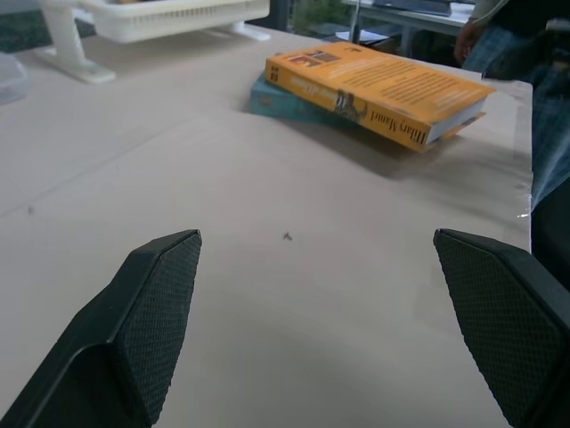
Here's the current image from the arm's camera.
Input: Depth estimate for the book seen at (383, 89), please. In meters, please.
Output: about 0.387 m
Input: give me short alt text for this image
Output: Wrist camera view of a light table with an orange book near the far side.
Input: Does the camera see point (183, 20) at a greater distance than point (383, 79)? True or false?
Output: true
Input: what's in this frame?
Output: A gripper's two dark fingers over a pale tabletop, with an orange book resting on a blue-green item, a white plastic rack-like object behind, and part of a person in jeans at the right.
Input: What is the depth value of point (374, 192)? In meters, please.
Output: about 0.335 m
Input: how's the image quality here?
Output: The image is somewhat soft and grainy, with fairly dim, even lighting.
